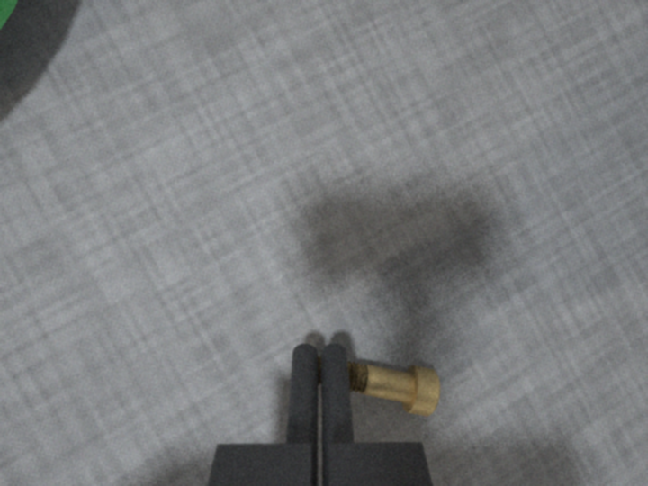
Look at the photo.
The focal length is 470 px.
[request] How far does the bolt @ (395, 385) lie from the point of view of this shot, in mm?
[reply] 121 millimeters
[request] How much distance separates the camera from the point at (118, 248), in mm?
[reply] 123 millimeters
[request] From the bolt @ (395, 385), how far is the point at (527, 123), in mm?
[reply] 87 millimeters
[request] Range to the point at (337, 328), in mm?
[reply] 130 millimeters
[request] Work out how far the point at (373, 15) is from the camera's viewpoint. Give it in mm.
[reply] 136 millimeters
